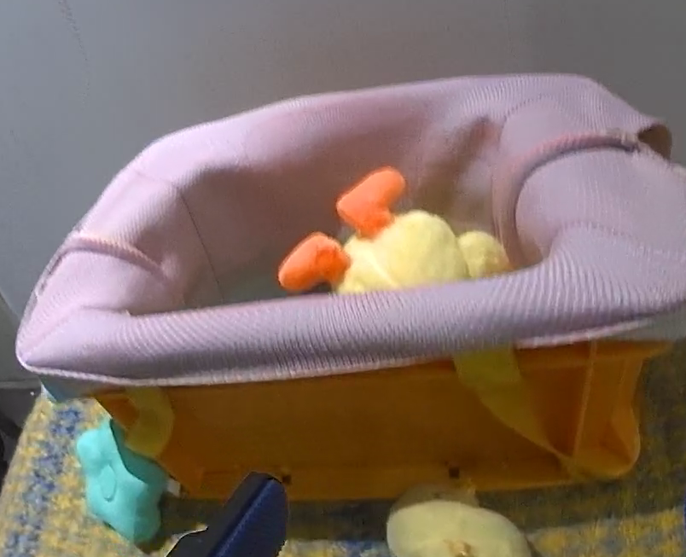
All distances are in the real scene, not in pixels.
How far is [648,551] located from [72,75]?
56.2 centimetres

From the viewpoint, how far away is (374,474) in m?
0.27

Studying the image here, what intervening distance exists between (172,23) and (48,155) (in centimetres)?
20.5

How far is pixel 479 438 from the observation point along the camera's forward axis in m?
0.24

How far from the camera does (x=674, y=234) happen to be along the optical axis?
0.540 ft

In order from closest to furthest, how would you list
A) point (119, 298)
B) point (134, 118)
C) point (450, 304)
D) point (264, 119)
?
point (450, 304)
point (119, 298)
point (264, 119)
point (134, 118)

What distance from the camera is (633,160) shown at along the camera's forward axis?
0.659 feet

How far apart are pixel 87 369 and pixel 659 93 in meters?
0.42

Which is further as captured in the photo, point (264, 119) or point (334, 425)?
point (264, 119)

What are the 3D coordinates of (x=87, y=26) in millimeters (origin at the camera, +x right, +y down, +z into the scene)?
(-241, -220, 391)

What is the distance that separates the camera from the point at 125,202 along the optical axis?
0.906 feet

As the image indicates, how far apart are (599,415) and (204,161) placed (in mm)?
250

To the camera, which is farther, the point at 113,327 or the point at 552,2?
the point at 552,2

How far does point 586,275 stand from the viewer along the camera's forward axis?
0.16 m

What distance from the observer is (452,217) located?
0.32 meters

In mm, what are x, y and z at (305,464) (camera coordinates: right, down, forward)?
(-24, 98, 273)

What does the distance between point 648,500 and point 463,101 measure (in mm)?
246

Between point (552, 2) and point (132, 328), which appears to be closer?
point (132, 328)

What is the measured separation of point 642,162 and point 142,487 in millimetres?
302

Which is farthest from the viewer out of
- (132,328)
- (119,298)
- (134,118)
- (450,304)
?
(134,118)

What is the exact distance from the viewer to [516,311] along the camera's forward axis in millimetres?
156

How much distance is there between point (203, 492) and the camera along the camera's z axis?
285 mm

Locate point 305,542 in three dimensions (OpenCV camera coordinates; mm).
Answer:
(-27, 137, 255)
